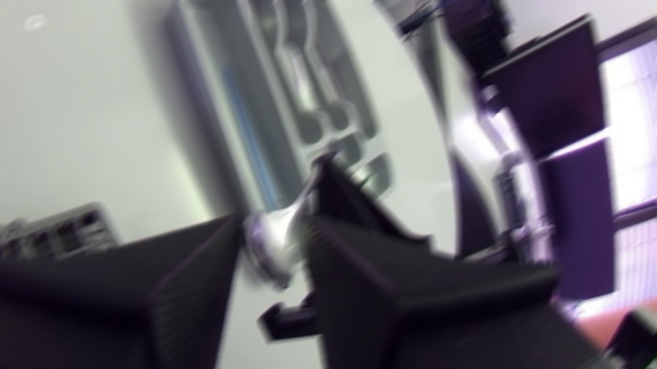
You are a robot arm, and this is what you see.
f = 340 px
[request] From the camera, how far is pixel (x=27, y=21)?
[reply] 207 millimetres.
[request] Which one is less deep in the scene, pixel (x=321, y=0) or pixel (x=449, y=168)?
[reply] Pixel (x=321, y=0).
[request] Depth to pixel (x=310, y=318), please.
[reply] 198 millimetres.
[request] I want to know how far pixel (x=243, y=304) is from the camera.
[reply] 351 millimetres.
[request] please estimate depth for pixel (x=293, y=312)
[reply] 207 millimetres.
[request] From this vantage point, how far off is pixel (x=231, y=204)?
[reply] 365 millimetres.
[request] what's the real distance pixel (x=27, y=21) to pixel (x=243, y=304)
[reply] 384 millimetres.
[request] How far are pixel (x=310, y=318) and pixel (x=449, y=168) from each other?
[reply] 732 millimetres.
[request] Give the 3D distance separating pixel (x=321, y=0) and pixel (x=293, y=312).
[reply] 471 millimetres.
